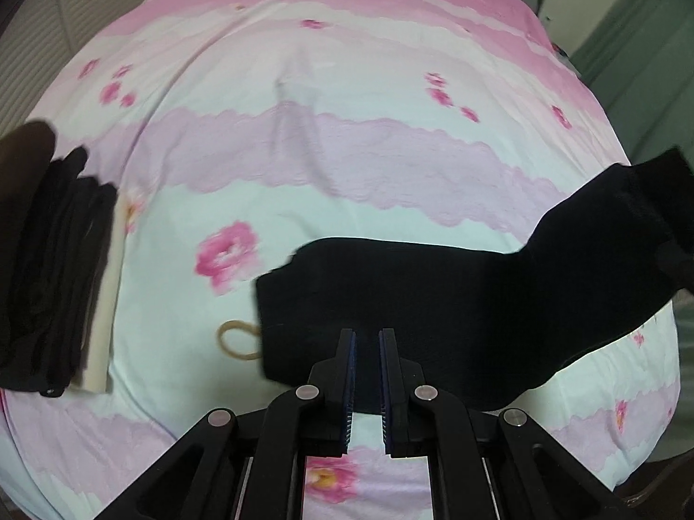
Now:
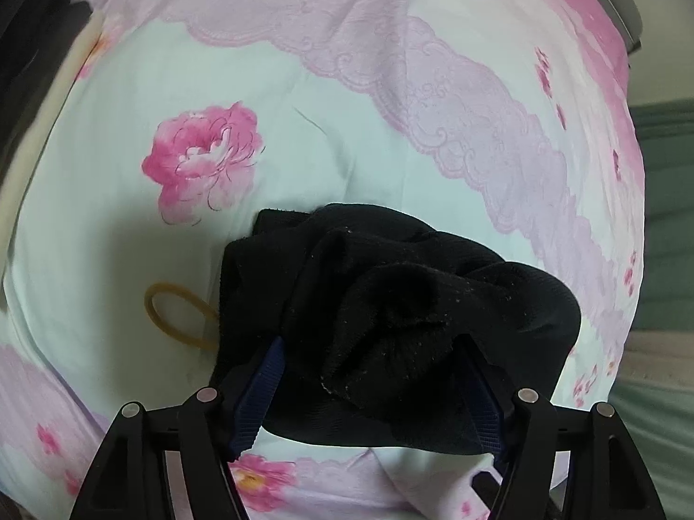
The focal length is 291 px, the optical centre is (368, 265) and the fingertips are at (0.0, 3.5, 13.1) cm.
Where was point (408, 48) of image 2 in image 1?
[323, 140]
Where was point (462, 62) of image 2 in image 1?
[365, 126]
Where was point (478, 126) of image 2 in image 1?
[394, 164]
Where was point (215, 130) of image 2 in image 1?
[230, 240]
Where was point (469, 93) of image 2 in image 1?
[378, 144]
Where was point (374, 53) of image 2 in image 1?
[303, 155]
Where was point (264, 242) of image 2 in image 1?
[272, 276]
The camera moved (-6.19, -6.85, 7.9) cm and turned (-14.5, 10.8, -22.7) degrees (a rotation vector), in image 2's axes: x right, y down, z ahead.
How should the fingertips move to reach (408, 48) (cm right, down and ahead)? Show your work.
In image 1: (323, 140)
Lens distortion: too large to triangulate
Depth by eye ≈ 18.2 cm
Right of the camera ≈ 3.1 cm
Down from the camera ≈ -17.2 cm
Offset = (right, down, depth) - fingertips = (3.1, -17.2, 18.2) - (0.0, 3.5, 13.1) = (3.1, -20.7, 5.1) cm
Is that point where the fingertips would close? no
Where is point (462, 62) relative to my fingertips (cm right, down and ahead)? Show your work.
In image 1: (365, 126)
Lens distortion: too large to triangulate
Depth by eye ≈ 20.4 cm
Right of the camera ≈ 8.4 cm
Down from the camera ≈ -18.2 cm
Offset = (right, down, depth) - fingertips = (8.4, -18.2, 20.4) - (0.0, 3.5, 13.1) = (8.4, -21.7, 7.3) cm
Is that point where the fingertips would close? no
